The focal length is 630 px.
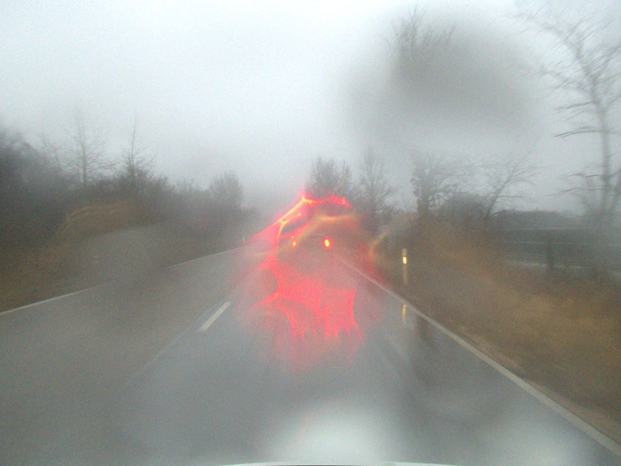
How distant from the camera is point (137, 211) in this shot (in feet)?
127

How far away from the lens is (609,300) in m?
13.4

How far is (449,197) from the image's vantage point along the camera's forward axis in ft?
92.4

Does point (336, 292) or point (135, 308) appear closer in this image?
point (135, 308)

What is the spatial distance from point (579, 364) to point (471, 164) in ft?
69.2

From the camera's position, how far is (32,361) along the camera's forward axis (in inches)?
290

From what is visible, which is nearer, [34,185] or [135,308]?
[135,308]

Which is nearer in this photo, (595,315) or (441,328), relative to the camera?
(441,328)

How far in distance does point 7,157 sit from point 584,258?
1991cm

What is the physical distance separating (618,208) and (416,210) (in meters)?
12.8

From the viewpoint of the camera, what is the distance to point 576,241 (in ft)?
52.4

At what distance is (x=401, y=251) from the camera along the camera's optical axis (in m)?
18.4

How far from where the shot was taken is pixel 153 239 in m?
42.1

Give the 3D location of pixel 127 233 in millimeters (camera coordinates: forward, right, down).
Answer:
(36151, -10555, 18)

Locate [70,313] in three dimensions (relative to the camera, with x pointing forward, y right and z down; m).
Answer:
(11.64, -4.45, 1.42)

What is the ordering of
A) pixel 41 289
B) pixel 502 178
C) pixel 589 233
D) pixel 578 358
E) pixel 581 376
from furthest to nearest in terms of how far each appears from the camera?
pixel 502 178, pixel 41 289, pixel 589 233, pixel 578 358, pixel 581 376

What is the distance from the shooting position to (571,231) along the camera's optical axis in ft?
53.8

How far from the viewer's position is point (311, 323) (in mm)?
21056

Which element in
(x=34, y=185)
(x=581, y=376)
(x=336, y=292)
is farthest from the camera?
(x=34, y=185)

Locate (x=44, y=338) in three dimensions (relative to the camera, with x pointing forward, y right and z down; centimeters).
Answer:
(893, -379, 143)

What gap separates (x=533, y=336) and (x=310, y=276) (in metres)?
12.5

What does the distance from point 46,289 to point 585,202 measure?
13984mm

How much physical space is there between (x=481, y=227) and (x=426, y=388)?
60.6 feet
